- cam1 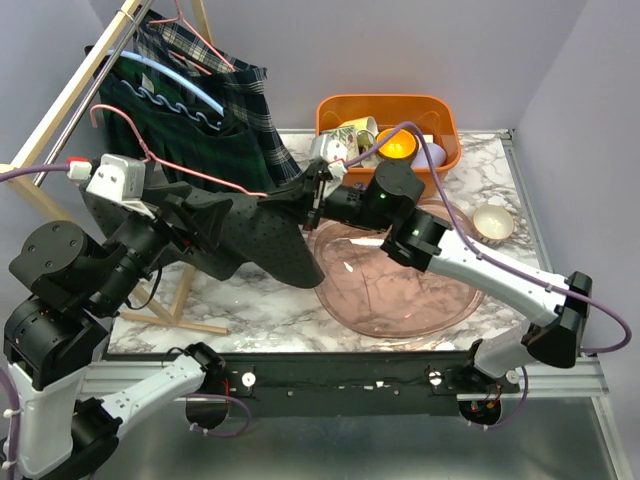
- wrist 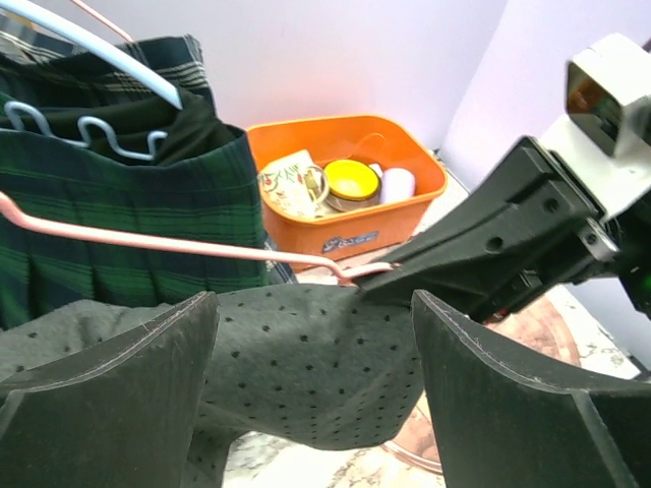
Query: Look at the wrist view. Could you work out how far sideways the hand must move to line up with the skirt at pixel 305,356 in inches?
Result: 0.3 inches left.
